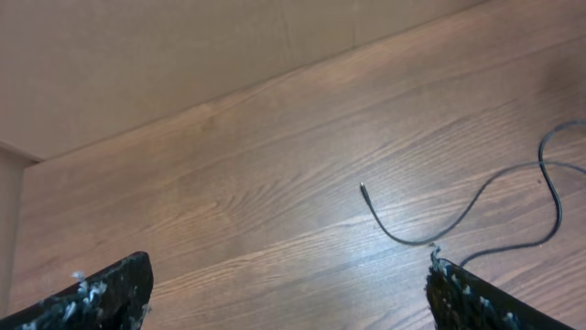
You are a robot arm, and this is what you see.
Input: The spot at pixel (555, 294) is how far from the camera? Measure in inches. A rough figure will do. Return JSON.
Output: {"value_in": 18}
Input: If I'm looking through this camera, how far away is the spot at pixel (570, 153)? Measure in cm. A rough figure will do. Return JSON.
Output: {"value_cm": 53}
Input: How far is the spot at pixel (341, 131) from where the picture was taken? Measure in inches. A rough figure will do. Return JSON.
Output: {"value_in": 25}
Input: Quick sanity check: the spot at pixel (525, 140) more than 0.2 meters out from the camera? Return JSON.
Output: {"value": true}
